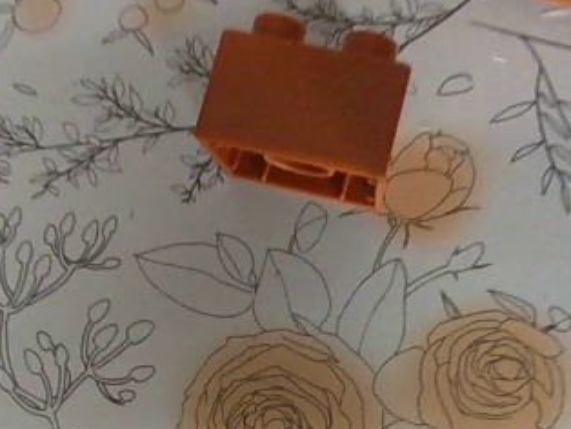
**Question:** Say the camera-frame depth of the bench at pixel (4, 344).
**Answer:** 0.14 meters

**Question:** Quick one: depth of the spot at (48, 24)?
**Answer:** 0.16 meters

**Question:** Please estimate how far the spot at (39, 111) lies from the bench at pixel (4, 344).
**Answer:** 0.05 meters

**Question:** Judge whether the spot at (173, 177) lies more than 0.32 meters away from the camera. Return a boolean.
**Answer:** false

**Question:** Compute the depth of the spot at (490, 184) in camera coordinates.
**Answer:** 0.14 meters

